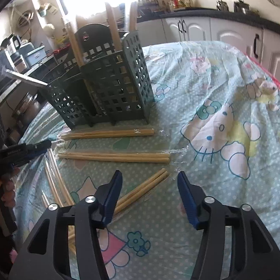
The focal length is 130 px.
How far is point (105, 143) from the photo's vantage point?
19.1 cm

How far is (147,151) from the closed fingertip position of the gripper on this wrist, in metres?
0.04

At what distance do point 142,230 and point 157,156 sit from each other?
0.08 metres

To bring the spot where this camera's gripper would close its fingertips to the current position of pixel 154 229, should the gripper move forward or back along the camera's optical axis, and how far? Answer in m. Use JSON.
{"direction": "back", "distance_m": 0.024}

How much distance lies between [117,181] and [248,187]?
12.9 cm

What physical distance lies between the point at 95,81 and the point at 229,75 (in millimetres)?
253

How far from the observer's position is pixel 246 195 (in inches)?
3.59

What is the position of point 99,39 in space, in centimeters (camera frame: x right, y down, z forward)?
(-6.8, -16.0, 16.0)

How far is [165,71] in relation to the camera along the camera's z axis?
0.27m

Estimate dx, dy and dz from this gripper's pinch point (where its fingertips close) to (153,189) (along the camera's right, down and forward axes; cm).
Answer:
(0.3, 1.3, 0.2)

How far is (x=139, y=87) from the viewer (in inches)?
6.30

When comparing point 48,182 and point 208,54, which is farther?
point 208,54

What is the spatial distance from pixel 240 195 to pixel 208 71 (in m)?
0.25

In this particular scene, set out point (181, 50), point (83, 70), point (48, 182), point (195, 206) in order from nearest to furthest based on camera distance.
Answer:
point (195, 206) → point (83, 70) → point (48, 182) → point (181, 50)

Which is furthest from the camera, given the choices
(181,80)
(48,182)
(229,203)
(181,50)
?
(181,50)

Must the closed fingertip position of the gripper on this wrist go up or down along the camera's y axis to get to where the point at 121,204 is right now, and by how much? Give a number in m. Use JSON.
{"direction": "down", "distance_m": 0.029}

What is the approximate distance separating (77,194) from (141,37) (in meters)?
1.57

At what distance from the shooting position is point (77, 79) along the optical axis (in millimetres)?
151

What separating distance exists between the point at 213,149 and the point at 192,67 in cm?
22.4

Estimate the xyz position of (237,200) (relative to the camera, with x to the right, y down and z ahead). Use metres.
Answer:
(0.094, 0.060, 0.092)

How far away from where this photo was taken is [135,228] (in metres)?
0.11

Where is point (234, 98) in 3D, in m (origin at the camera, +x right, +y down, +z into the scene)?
(0.148, -0.068, 0.163)

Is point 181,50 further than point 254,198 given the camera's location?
Yes

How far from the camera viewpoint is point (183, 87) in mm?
219

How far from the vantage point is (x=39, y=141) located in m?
0.27

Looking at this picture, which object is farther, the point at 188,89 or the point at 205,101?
the point at 188,89

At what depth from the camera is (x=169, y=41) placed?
1.15m
